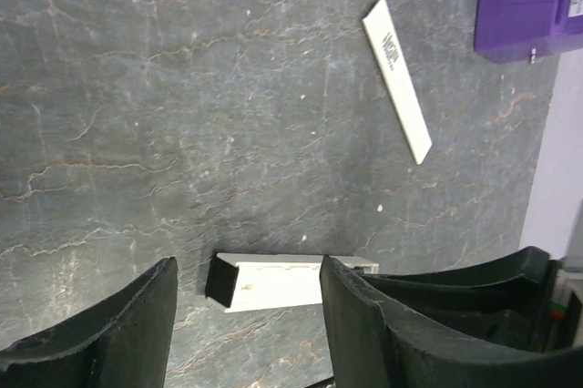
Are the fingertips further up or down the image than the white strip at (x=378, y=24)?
Down.

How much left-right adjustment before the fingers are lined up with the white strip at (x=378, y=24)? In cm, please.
Right: 9.5 cm.

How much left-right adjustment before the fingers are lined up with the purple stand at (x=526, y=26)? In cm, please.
Right: 26.7 cm.

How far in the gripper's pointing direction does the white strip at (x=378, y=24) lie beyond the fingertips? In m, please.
0.215 m.

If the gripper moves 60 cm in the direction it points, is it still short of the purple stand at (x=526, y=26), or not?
No.

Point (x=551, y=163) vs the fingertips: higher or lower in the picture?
Higher.

